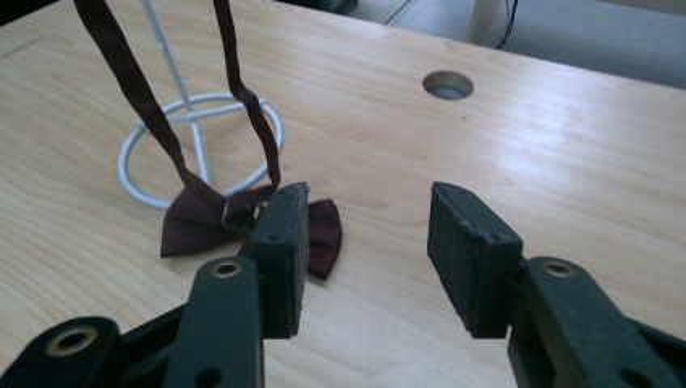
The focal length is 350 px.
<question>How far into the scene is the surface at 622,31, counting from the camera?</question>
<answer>Approximately 1.692 meters.</answer>
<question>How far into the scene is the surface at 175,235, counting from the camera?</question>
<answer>Approximately 0.231 meters.</answer>
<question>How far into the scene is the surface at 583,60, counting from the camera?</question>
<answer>Approximately 1.564 meters.</answer>
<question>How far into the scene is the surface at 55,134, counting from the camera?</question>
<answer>Approximately 0.317 meters.</answer>
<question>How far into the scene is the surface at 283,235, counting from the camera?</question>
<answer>Approximately 0.075 meters.</answer>
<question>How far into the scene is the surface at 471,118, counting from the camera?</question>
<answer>Approximately 0.312 meters.</answer>
